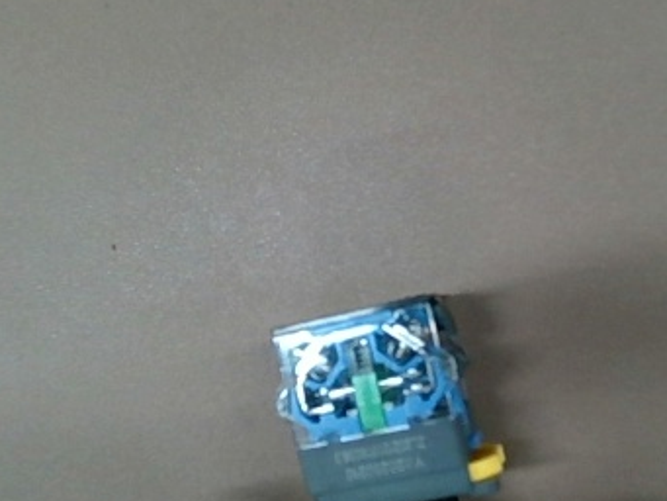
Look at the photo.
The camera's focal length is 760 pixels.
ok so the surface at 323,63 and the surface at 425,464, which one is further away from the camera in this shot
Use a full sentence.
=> Of the two, the surface at 323,63 and the surface at 425,464, the farther is the surface at 323,63.
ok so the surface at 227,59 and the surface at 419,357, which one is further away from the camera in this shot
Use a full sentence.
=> Of the two, the surface at 227,59 and the surface at 419,357, the farther is the surface at 227,59.
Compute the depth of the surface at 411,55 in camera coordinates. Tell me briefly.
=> The surface at 411,55 sits 7 in from the camera.
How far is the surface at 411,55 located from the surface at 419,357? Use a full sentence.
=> In the real scene, the surface at 411,55 and the surface at 419,357 are separated by 3 in, point to point.
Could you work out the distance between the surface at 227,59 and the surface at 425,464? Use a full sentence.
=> Measured in 3D, the distance from the surface at 227,59 to the surface at 425,464 is 4 in.
